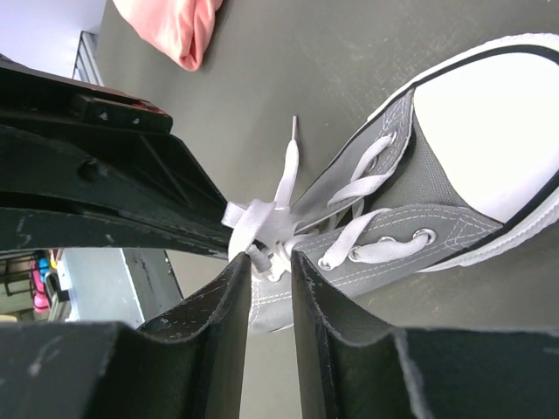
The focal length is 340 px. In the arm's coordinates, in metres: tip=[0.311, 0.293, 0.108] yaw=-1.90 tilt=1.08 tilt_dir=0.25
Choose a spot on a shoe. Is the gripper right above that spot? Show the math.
Shoe: at (445, 181)
Where the gripper would land: (318, 250)
Gap right in the image ≈ 0.056 m
Gap up in the image ≈ 0.033 m
Image right, in the arm's axes = (cos(yaw), sin(yaw)) = (cos(-1.90), sin(-1.90)) = (-0.323, -0.946)
Image up, in the arm's axes = (-sin(yaw), cos(yaw)) = (0.946, -0.323)
Move = gap right * image right + gap up * image up = 0.056 * (-0.323, -0.946) + 0.033 * (0.946, -0.323) = (0.013, -0.064) m
New position = tip + move = (0.311, 0.293) + (0.013, -0.064) = (0.324, 0.229) m
Length of the move = sqrt(0.013^2 + (-0.064)^2) = 0.065 m
Lined up (within 0.02 m)? 0.065 >= 0.02, so no
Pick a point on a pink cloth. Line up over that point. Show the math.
Pink cloth: at (177, 26)
Where the gripper would land: (318, 250)
Gap right in the image ≈ -0.191 m
Gap up in the image ≈ 0.186 m
Image right, in the arm's axes = (cos(yaw), sin(yaw)) = (cos(-1.90), sin(-1.90)) = (-0.323, -0.946)
Image up, in the arm's axes = (-sin(yaw), cos(yaw)) = (0.946, -0.323)
Move = gap right * image right + gap up * image up = -0.191 * (-0.323, -0.946) + 0.186 * (0.946, -0.323) = (0.238, 0.121) m
New position = tip + move = (0.311, 0.293) + (0.238, 0.121) = (0.549, 0.414) m
Length of the move = sqrt(0.238^2 + 0.121^2) = 0.267 m
Lined up before the move (within 0.02 m)? 0.267 >= 0.02, so no
